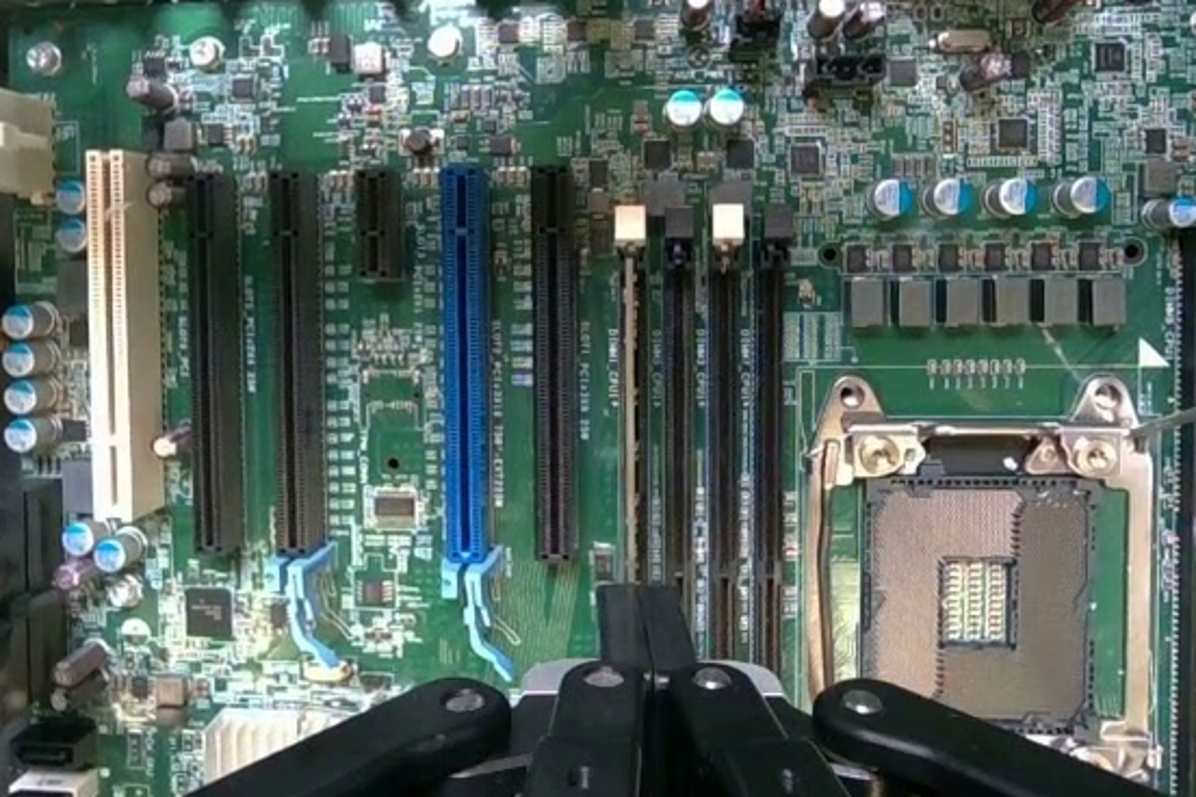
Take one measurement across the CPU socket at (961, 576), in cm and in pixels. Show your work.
Physical size: about 7.7 cm
Edge pixels: (807, 576), (1153, 576)
Size in the image = 1153 - 807 = 346 px
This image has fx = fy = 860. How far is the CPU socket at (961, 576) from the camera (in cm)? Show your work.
Distance from the camera = focal length * physical size / size in the image = 860 * 7.7 / 346 = 19.1 cm
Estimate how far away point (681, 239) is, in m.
0.18
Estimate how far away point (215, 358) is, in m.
0.20
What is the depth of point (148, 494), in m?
0.20
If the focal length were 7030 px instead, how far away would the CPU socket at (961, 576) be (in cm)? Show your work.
Distance from the camera = focal length * physical size / size in the image = 7030 * 7.7 / 346 = 156.4 cm
